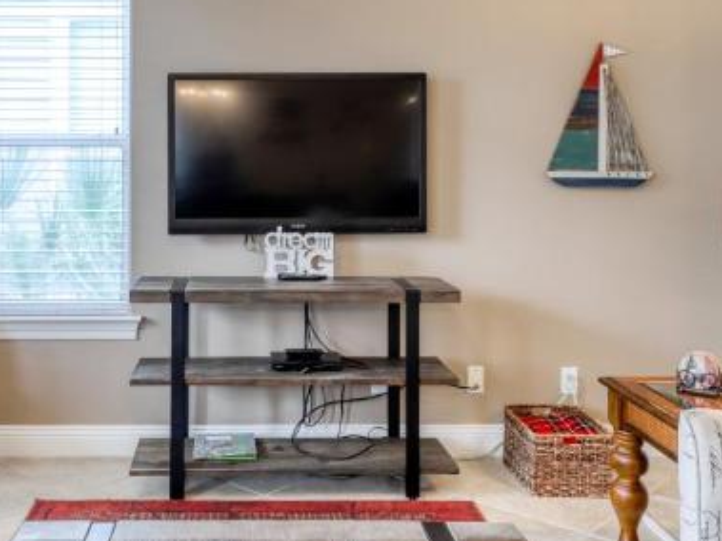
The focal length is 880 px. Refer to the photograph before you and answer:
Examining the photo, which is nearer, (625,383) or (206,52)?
(625,383)

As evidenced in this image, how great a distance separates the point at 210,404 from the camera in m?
3.65

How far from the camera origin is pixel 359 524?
6.59 feet

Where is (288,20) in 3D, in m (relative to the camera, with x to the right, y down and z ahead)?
(-0.30, -1.01, 3.45)

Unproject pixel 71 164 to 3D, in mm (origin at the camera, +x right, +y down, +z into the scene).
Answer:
(-1186, -433, 3448)

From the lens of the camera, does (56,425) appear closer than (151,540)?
No

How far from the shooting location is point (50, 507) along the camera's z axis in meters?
3.02

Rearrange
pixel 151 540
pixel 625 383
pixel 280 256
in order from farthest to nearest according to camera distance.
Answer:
pixel 280 256, pixel 625 383, pixel 151 540

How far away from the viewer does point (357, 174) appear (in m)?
3.46

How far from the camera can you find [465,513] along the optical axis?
313cm

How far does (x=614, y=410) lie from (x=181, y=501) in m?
1.46

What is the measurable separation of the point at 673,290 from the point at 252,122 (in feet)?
6.10

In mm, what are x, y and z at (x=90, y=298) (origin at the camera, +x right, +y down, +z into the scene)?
(-1114, 107, 3516)

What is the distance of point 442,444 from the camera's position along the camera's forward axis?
3.69 meters

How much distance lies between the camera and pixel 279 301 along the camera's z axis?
3.22 metres

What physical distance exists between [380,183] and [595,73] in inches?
38.5

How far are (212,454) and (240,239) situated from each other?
2.76 ft

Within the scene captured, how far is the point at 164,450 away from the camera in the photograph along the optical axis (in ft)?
11.1

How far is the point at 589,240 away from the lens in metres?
3.73

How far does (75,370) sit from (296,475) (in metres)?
1.01

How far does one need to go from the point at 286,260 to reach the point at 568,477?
50.4 inches

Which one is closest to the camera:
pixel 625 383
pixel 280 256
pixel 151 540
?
pixel 151 540

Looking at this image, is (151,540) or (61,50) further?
(61,50)
